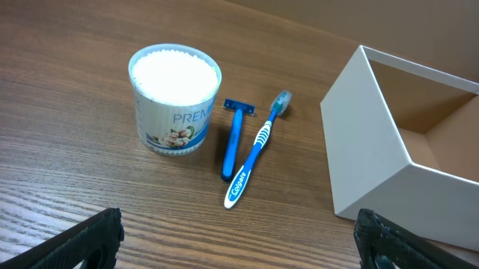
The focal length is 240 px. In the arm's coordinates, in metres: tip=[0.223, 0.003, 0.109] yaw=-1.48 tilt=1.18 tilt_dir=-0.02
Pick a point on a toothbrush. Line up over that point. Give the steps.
Toothbrush: at (283, 98)
Going straight down, the gripper lands: below the picture
Error right in the picture ≈ 0.083 m
Error up in the picture ≈ 0.210 m
Picture right, in the arm's axes = (cos(yaw), sin(yaw)) = (cos(-1.48), sin(-1.48)) = (0.091, -0.996)
Picture up, in the arm's axes = (-sin(yaw), cos(yaw)) = (0.996, 0.091)
Move = error right * picture right + error up * picture up = 0.083 * (0.091, -0.996) + 0.210 * (0.996, 0.091) = (0.217, -0.064) m
Target = tip + move = (0.223, 0.003) + (0.217, -0.064) = (0.440, -0.061) m
Length of the move = sqrt(0.217^2 + (-0.064)^2) = 0.226 m
Lined up before the move (within 0.02 m)? 0.226 >= 0.02, so no
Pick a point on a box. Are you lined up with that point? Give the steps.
Box: at (400, 107)
Going straight down, the gripper lands: below the picture
Error right in the picture ≈ 0.265 m
Error up in the picture ≈ 0.227 m
Picture right, in the arm's axes = (cos(yaw), sin(yaw)) = (cos(-1.48), sin(-1.48)) = (0.091, -0.996)
Picture up, in the arm's axes = (-sin(yaw), cos(yaw)) = (0.996, 0.091)
Move = error right * picture right + error up * picture up = 0.265 * (0.091, -0.996) + 0.227 * (0.996, 0.091) = (0.250, -0.243) m
Target = tip + move = (0.223, 0.003) + (0.250, -0.243) = (0.473, -0.240) m
Length of the move = sqrt(0.250^2 + (-0.243)^2) = 0.349 m
Lined up (within 0.02 m)? 0.349 >= 0.02, so no
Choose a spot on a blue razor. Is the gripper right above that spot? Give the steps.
Blue razor: at (245, 108)
Going straight down, the gripper lands: below the picture
Error right in the picture ≈ 0.036 m
Error up in the picture ≈ 0.195 m
Picture right, in the arm's axes = (cos(yaw), sin(yaw)) = (cos(-1.48), sin(-1.48)) = (0.091, -0.996)
Picture up, in the arm's axes = (-sin(yaw), cos(yaw)) = (0.996, 0.091)
Move = error right * picture right + error up * picture up = 0.036 * (0.091, -0.996) + 0.195 * (0.996, 0.091) = (0.197, -0.018) m
Target = tip + move = (0.223, 0.003) + (0.197, -0.018) = (0.420, -0.015) m
Length of the move = sqrt(0.197^2 + (-0.018)^2) = 0.198 m
Lined up (within 0.02 m)? 0.198 >= 0.02, so no
